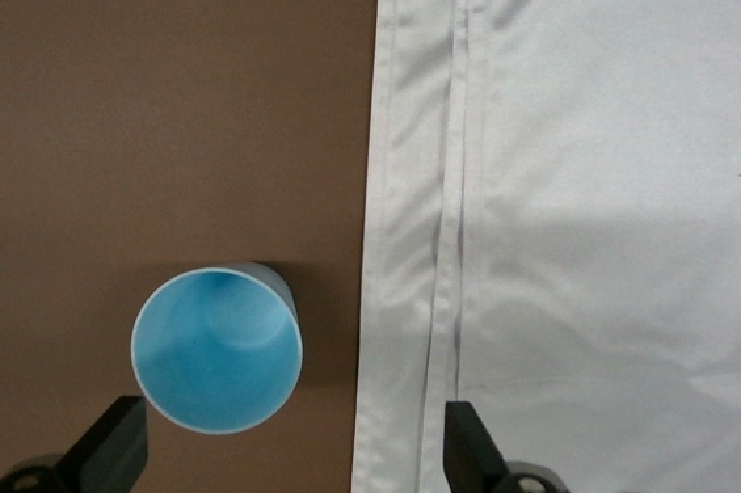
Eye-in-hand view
Quick check: is the blue cup at (x=217, y=349) more than 7 centimetres away from the fingertips on the gripper, as the crow flies?
yes
What horizontal direction, left or right, takes the blue cup at (x=217, y=349) to the cloth at (x=552, y=270) in this picture?
right
Considering only the image's vertical axis, to reach the cloth at (x=552, y=270), which way does the blue cup at (x=217, y=349) need to move?
up
Would a 7 centimetres advance of the gripper push its fingertips past the spot where they're even with the cloth at (x=552, y=270)?
no
